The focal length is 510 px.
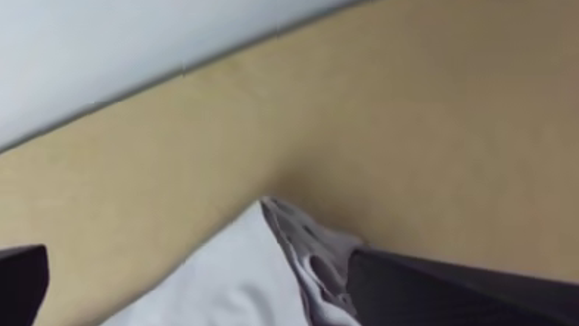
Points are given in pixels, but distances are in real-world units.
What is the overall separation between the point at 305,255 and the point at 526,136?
0.230 meters

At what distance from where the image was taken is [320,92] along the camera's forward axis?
0.461m

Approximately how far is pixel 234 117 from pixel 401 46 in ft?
0.579

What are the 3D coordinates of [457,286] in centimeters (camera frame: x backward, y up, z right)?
(-7.4, -1.9, 2.6)

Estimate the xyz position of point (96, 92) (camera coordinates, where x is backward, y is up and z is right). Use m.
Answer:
(-0.472, 0.069, -0.188)

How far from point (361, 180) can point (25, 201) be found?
0.301 metres

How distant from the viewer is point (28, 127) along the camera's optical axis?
18.28 inches

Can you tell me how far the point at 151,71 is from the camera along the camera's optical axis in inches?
19.02

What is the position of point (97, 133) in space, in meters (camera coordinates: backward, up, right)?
(-0.455, 0.027, -0.179)

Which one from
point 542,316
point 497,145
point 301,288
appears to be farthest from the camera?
point 497,145

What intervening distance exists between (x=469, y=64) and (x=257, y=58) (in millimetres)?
207

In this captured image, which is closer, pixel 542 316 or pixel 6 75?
pixel 542 316

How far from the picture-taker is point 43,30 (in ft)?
1.252

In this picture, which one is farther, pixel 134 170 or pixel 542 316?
pixel 134 170

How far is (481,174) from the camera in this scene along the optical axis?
413 millimetres

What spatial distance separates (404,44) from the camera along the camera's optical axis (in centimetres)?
48.1

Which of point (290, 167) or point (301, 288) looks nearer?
point (301, 288)

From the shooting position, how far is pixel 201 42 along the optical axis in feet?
1.586

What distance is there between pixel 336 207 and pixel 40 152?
0.282m

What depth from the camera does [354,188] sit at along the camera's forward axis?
416mm

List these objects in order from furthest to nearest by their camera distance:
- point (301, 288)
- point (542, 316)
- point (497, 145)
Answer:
point (497, 145), point (301, 288), point (542, 316)

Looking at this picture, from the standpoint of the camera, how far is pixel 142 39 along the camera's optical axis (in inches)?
17.52

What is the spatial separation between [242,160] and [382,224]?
5.12 inches
